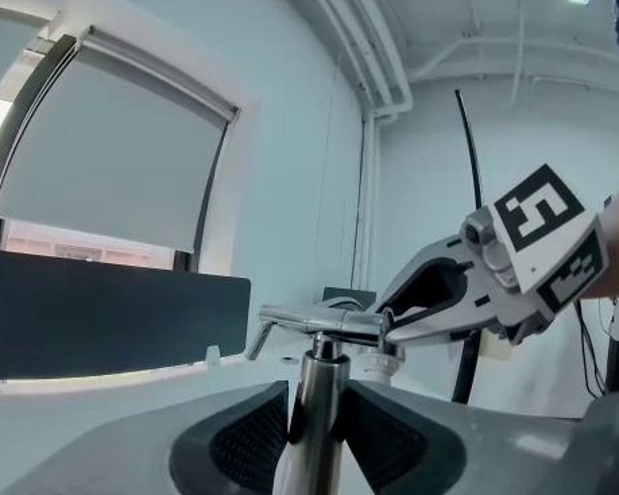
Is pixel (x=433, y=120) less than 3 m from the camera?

yes

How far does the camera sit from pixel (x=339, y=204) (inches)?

52.6 in or so.

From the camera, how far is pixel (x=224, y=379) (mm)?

422 mm, roughly.

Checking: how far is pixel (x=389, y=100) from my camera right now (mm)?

That's 1667 mm.

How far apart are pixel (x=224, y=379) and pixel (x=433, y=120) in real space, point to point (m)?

Approximately 2.576 m.

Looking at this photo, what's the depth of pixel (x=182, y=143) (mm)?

Depth: 711 mm.

